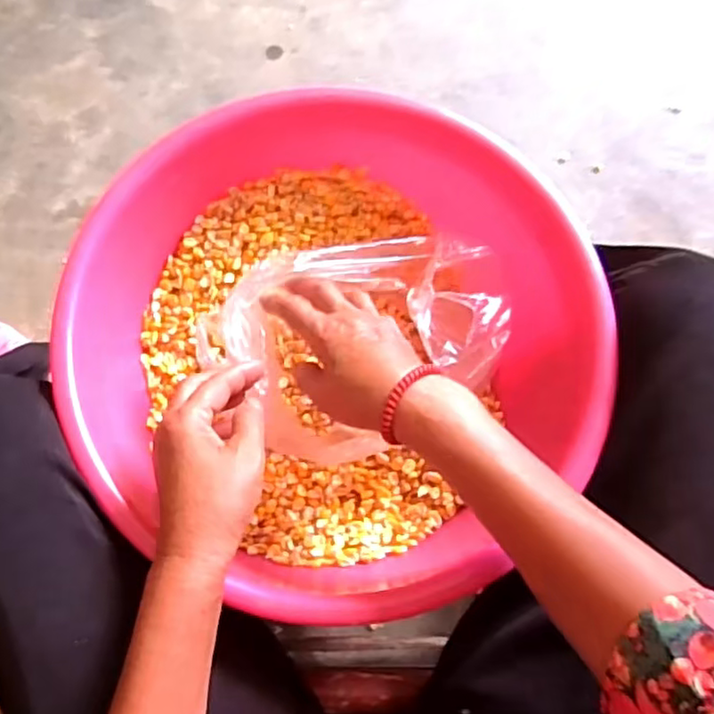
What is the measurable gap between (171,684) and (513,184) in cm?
39.6

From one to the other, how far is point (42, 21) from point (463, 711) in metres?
1.064

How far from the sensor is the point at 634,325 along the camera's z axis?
1.461ft

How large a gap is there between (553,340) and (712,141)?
0.736 m

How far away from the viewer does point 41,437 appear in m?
0.367

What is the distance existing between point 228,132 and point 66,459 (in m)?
0.261

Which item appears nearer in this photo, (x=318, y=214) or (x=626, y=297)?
(x=626, y=297)

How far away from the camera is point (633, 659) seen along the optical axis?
0.304 metres

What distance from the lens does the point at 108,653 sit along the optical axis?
336mm

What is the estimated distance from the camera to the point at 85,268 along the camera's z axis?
0.424 meters

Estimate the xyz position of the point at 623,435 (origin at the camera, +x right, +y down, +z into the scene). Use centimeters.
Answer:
(16.0, 5.3, 42.7)

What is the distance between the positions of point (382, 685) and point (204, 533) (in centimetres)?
23.0

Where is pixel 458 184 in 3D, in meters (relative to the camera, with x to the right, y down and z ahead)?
(0.070, -0.125, 0.520)

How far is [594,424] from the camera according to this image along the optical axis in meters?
0.435

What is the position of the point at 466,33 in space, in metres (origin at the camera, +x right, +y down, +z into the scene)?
(0.150, -0.476, 1.062)

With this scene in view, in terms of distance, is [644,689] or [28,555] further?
[28,555]

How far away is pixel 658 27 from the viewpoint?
112.0 cm

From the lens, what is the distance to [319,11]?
103.5 centimetres

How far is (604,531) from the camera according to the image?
33.6 cm

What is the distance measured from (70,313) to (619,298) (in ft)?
1.196

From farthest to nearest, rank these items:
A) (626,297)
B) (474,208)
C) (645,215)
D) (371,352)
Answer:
(645,215), (474,208), (626,297), (371,352)

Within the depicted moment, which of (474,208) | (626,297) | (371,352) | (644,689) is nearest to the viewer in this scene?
(644,689)

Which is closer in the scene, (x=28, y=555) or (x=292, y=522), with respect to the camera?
(x=28, y=555)
